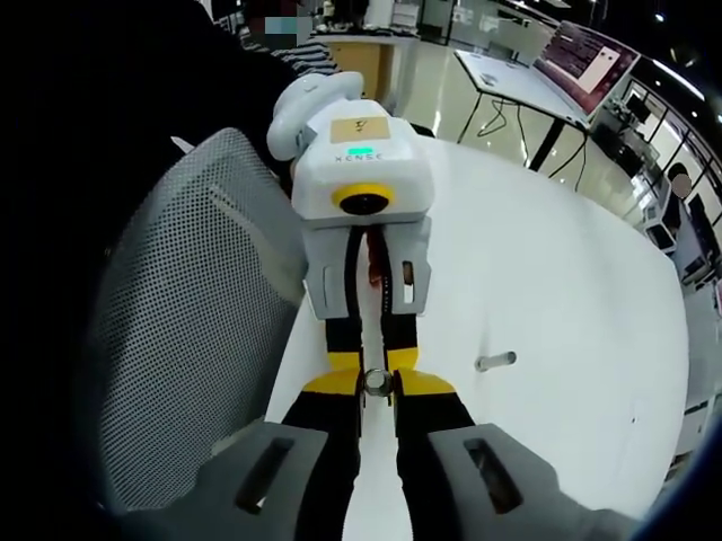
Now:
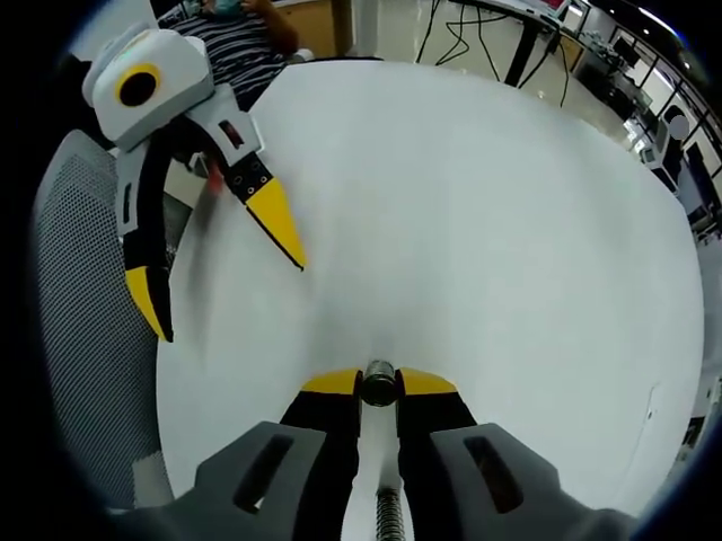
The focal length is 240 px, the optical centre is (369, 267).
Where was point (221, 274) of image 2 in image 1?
[369, 300]
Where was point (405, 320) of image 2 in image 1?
[489, 338]
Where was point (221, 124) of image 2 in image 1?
moved
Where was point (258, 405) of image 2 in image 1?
hidden
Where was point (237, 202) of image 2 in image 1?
hidden
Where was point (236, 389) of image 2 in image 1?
hidden
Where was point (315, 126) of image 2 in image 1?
hidden
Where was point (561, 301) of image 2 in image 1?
[566, 333]
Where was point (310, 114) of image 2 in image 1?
hidden
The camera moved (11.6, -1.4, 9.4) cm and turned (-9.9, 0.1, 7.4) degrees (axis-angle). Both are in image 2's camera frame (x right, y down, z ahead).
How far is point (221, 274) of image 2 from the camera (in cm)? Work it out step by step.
In image 1: (369, 300)
Lens distortion: too large to triangulate
Estimated depth ≈ 16.1 cm
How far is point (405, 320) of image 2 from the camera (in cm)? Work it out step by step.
In image 1: (489, 338)
Lens distortion: too large to triangulate
Estimated depth ≈ 14.8 cm
